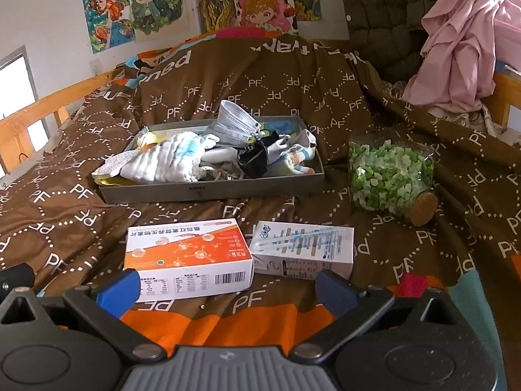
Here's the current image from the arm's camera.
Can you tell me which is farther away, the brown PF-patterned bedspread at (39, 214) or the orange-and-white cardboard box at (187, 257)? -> The brown PF-patterned bedspread
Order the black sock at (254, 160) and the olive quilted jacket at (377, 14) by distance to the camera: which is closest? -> The black sock
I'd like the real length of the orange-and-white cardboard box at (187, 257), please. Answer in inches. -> About 5.0 in
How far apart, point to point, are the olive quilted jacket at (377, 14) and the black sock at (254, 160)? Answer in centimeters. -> About 72.1 cm
